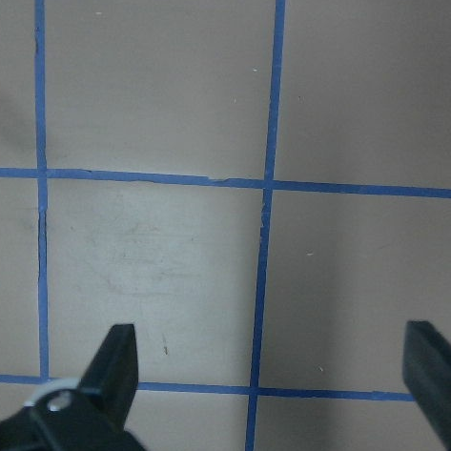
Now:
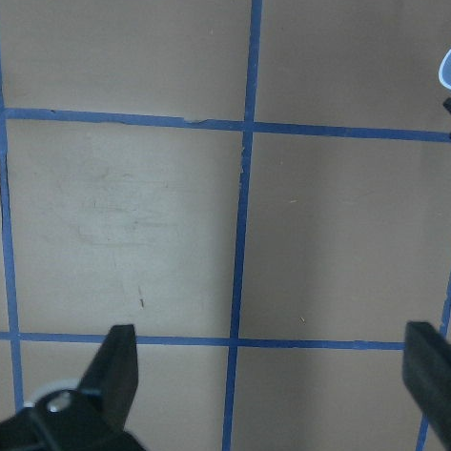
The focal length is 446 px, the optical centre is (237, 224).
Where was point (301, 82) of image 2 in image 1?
[317, 144]
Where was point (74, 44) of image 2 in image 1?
[111, 112]
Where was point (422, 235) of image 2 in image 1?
[438, 288]
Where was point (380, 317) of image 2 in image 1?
[398, 368]
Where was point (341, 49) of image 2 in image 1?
[354, 114]
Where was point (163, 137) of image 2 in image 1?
[189, 195]
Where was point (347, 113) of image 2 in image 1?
[361, 172]
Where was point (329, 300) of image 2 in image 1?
[347, 351]
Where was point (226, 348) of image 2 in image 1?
[246, 397]
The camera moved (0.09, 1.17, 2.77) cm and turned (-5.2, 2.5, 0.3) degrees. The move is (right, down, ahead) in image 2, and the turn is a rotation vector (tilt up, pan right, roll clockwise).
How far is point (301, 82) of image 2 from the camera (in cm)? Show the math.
Same point in image 1: (317, 144)
Lens distortion: small
With the camera's turn undone = (317, 144) rotated by (5.2, -2.5, -0.3) degrees = (298, 102)
Disparity in y = 102 - 82 = 20 px
Pixels from centre = 102 - 224 = -122 px
Depth = (focal length * move down - pixels from centre * move ahead) / disparity = (446 * 1.17 - (-122) * 2.77) / 20 = (521.82 - (-337.94)) / 20 = 859.76 / 20 = 43.0 cm
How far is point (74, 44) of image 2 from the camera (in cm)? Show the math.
Same point in image 1: (111, 112)
Lens distortion: small
With the camera's turn undone = (111, 112) rotated by (5.2, -2.5, -0.3) degrees = (85, 67)
Disparity in y = 67 - 44 = 23 px
Pixels from centre = 67 - 224 = -157 px
Depth = (focal length * move down - pixels from centre * move ahead) / disparity = (446 * 1.17 - (-157) * 2.77) / 23 = (521.82 - (-434.89)) / 23 = 956.71 / 23 = 41.6 cm
